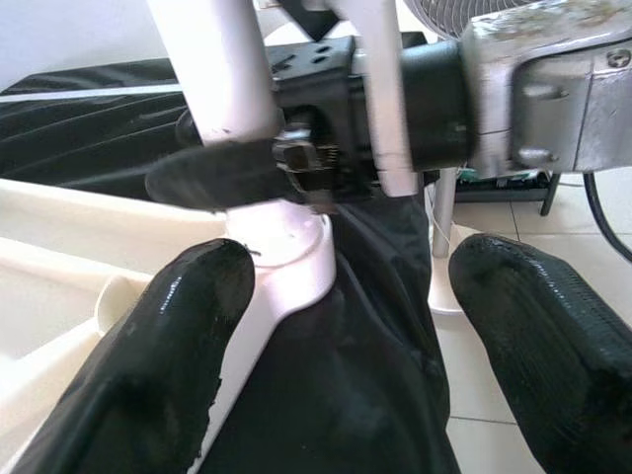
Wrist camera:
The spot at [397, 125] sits 13 cm from the camera.
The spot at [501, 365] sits 8 cm from the camera.
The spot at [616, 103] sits 11 cm from the camera.
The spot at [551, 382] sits 6 cm from the camera.
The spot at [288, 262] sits 24 cm from the camera.
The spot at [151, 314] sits 7 cm from the camera.
